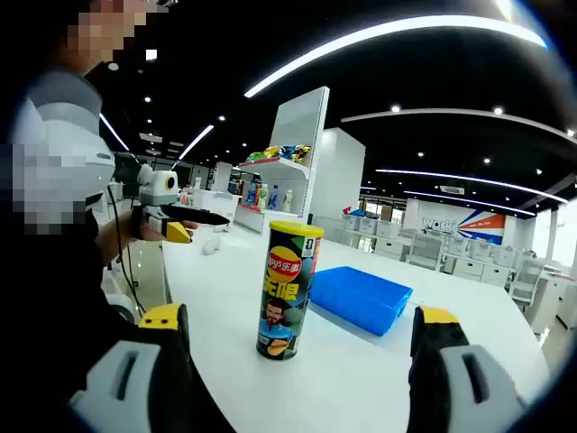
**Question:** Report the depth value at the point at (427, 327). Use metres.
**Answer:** 0.068

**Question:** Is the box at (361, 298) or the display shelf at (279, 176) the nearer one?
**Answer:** box

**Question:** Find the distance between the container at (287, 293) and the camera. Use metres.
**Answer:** 0.217

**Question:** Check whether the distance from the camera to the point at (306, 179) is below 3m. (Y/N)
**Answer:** Y.

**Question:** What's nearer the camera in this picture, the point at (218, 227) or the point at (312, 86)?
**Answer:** point at (218, 227)

